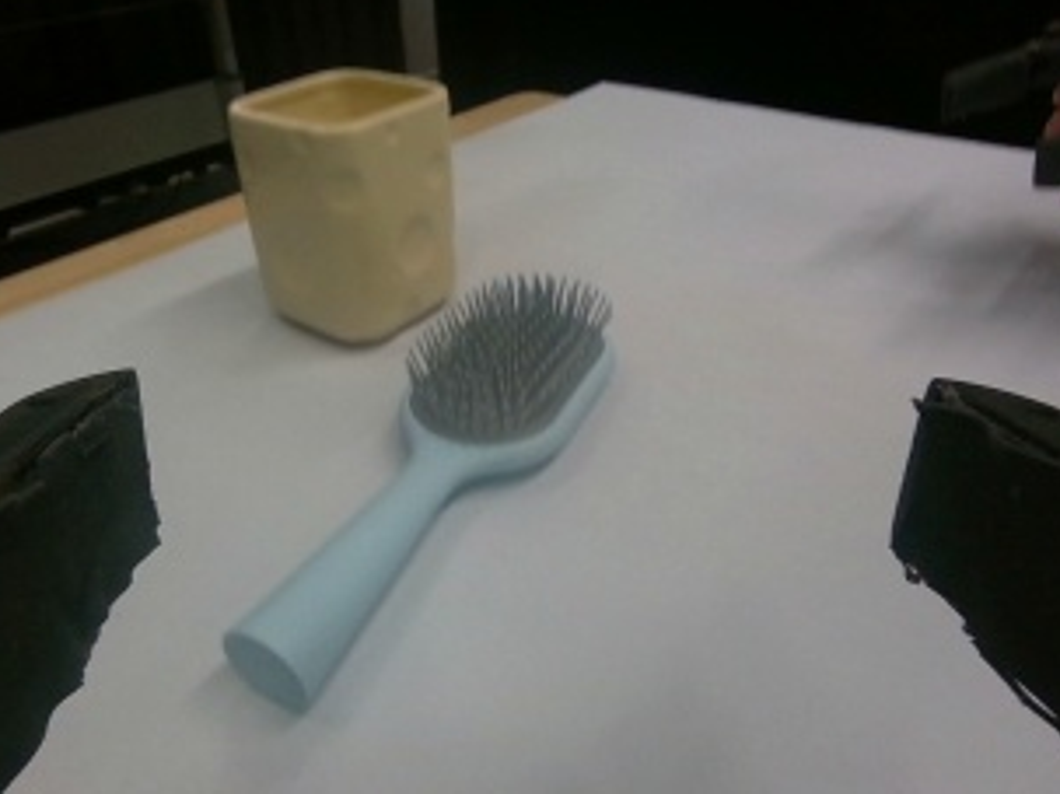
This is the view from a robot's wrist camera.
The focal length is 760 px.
will need to grip the cup, how wide is it 9.7 cm
what is distance of the cup to the camera 31.6 cm
Measure the straight-line distance from the hairbrush seen at <509, 358> to the handle seen at <295, 634>. 14.3 cm
Give an estimate of the overall length of the cup. 14.2 cm
